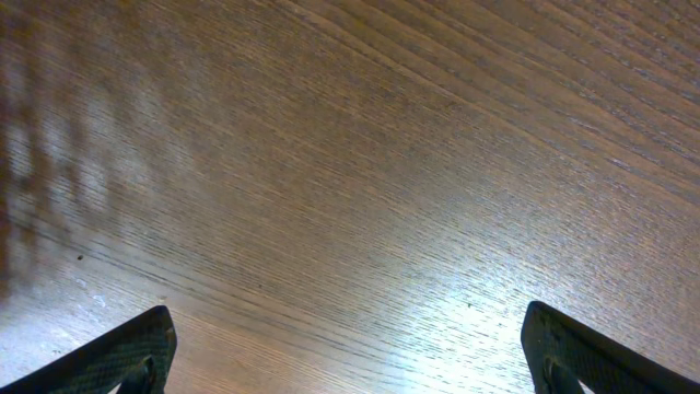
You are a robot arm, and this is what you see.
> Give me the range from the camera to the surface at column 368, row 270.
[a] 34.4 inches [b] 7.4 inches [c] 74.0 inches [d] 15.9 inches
b
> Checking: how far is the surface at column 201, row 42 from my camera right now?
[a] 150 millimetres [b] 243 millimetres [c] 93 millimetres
a
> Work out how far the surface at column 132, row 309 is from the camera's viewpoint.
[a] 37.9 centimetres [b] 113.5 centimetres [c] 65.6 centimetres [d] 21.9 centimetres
d
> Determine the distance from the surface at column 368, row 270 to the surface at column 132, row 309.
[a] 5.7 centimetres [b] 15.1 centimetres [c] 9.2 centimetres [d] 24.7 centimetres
b
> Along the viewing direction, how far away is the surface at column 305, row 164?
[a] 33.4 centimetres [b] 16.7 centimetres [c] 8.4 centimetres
b
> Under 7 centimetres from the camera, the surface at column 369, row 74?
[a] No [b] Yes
a
